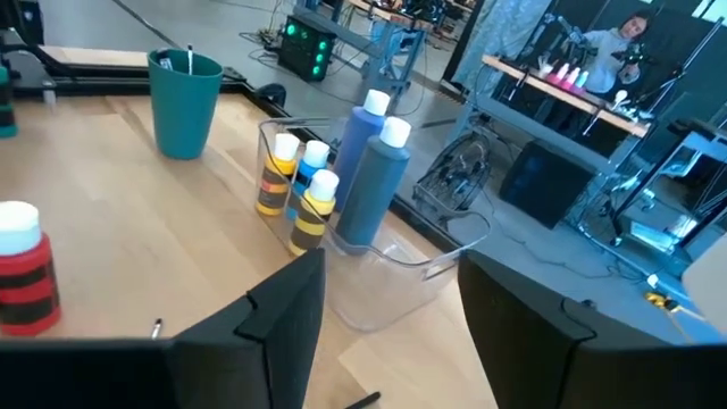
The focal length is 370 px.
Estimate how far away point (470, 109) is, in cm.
311.4
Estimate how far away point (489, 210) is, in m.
2.548
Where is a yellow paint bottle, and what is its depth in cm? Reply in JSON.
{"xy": [278, 170], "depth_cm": 38.8}
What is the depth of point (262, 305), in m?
0.069
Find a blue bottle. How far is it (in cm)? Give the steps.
Position in the image: (384, 158)
Edges: (354, 177), (394, 194)
Apparent size = sqrt((394 - 354)^2 + (194 - 177)^2) = 43 px
Physical size: about 4.8 cm
Depth = focal length * physical size / apparent size = 370 * 4.8 / 43 = 41.3 cm
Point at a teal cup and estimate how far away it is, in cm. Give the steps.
Position in the image: (185, 92)
Edges: (185, 50), (185, 159)
Apparent size = 159 - 50 = 109 px
Physical size: about 14.1 cm
Depth = focal length * physical size / apparent size = 370 * 14.1 / 109 = 47.9 cm
